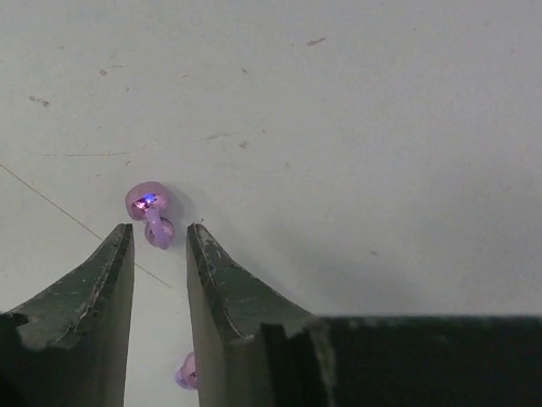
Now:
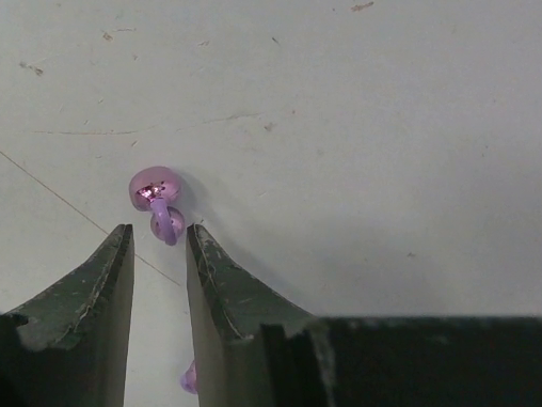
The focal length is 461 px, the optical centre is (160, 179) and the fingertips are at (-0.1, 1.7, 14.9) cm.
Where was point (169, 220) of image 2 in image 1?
[161, 227]
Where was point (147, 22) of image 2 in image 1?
[137, 60]
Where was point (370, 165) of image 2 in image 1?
[333, 175]
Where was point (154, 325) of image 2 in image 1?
[148, 326]
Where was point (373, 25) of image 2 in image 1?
[328, 56]
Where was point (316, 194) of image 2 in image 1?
[287, 202]
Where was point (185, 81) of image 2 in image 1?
[170, 108]
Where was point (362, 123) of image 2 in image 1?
[323, 139]
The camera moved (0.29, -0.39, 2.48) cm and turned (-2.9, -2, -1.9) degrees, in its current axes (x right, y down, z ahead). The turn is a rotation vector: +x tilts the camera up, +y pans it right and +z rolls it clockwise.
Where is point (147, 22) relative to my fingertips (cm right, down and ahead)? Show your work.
In image 1: (137, 60)
Lens distortion: small
With the camera's turn undone = (137, 60) rotated by (2.9, 2, 1.9) degrees = (157, 34)
Disparity in y = 34 - 22 = 12 px
Pixels from centre = 34 - 179 = -145 px
Depth = (focal length * move down - pixels from centre * move ahead) / disparity = (461 * (-0.39) - (-145) * 2.48) / 12 = (-179.79 - (-359.6)) / 12 = 179.81 / 12 = 15.0 cm
Right of the camera = (x - centre x) * depth / focal length = (147 - 160) * 15.0 / 461 = -0.4 cm
Down from the camera = (y - centre y) * depth / focal length = (22 - 179) * 15.0 / 461 = -5.1 cm
From the fingertips = (right, down, depth) - fingertips = (-0.4, -5.1, 15.0) - (-0.1, 1.7, 14.9) = (-0.3, -6.8, 0.1) cm
Between the fingers? no
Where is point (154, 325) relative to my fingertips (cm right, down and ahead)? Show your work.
In image 1: (148, 326)
Lens distortion: small
With the camera's turn undone = (148, 326) rotated by (2.9, 2, 1.9) degrees = (160, 300)
Disparity in y = 300 - 325 = -25 px
Pixels from centre = 300 - 179 = 121 px
Depth = (focal length * move down - pixels from centre * move ahead) / disparity = (461 * (-0.39) - 121 * 2.48) / (-25) = (-179.79 - 300.08) / (-25) = -479.87 / (-25) = 19.2 cm
Right of the camera = (x - centre x) * depth / focal length = (154 - 160) * 19.2 / 461 = -0.2 cm
Down from the camera = (y - centre y) * depth / focal length = (325 - 179) * 19.2 / 461 = 6.1 cm
From the fingertips = (right, down, depth) - fingertips = (-0.2, 6.1, 19.2) - (-0.1, 1.7, 14.9) = (-0.1, 4.4, 4.3) cm
Between the fingers? no
